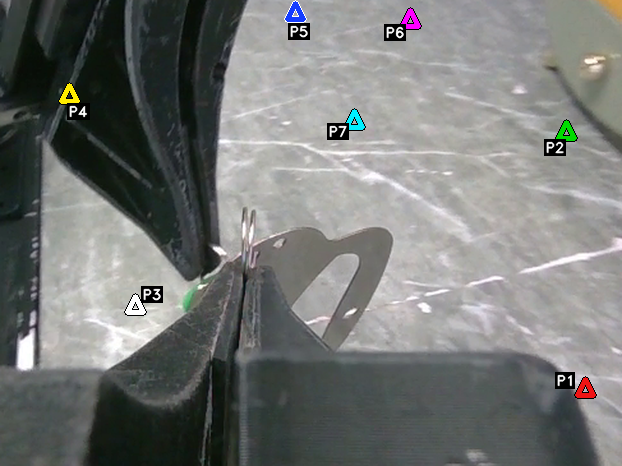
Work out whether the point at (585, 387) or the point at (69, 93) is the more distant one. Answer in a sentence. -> Comparing the point at (69, 93) and the point at (585, 387), the more distant object is the point at (585, 387).
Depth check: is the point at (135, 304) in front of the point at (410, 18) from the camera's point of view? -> yes
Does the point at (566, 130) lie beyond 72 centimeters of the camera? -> no
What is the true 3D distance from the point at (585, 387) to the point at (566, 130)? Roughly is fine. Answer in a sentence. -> Taking depth into account, the point at (585, 387) and the point at (566, 130) are 24 centimeters apart.
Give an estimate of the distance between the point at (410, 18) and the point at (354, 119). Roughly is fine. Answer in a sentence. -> A straight line from the point at (410, 18) to the point at (354, 119) would be 18 centimeters long.
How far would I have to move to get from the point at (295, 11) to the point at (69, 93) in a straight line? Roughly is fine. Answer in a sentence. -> As the crow flies, the point at (295, 11) to the point at (69, 93) is 46 centimeters.
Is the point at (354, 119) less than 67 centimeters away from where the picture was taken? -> yes
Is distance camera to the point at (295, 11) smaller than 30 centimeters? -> no
